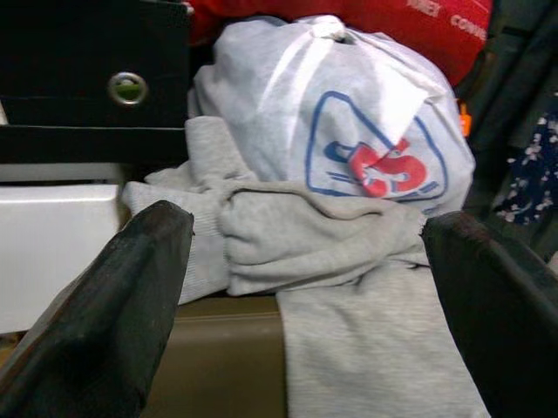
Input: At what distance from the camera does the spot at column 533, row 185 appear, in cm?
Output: Maybe 83.4 centimetres.
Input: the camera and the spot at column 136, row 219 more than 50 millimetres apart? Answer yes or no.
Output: Yes
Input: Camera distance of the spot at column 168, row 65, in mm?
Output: The depth is 262 millimetres.
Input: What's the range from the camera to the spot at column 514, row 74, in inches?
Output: About 31.2 inches from the camera.
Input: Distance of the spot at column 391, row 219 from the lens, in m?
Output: The spot at column 391, row 219 sits about 0.297 metres away.
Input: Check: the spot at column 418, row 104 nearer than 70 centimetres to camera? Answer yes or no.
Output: Yes
